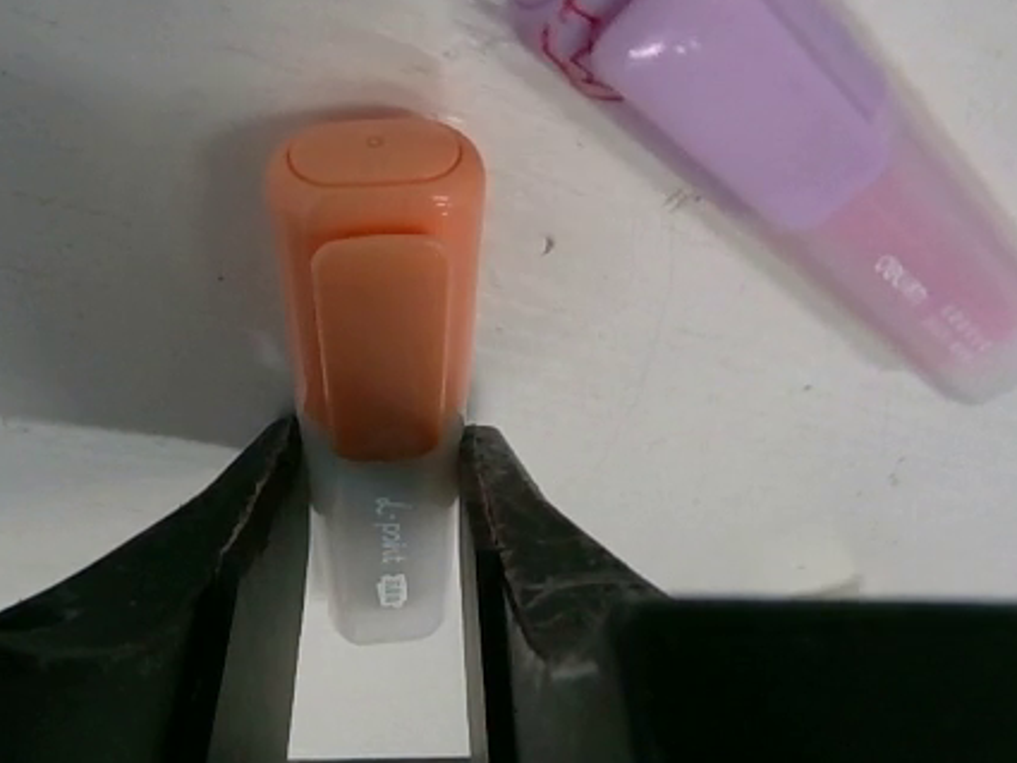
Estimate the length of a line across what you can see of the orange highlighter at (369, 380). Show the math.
Physical span ~ 2.2 cm
Edge pixels: (298, 391), (470, 366)
Span in the image = sqrt((470 - 298)**2 + (391 - 366)**2) = 174 px
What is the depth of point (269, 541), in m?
0.10
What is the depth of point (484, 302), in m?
0.13
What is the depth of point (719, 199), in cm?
11.1
